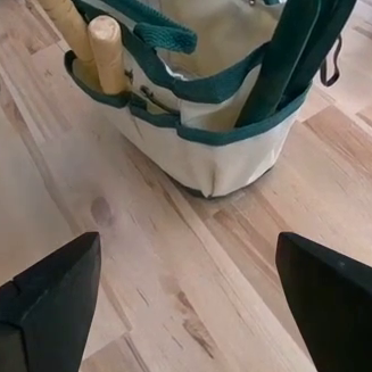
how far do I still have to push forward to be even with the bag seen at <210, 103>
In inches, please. 4 in
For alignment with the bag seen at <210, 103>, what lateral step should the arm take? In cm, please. right 2 cm
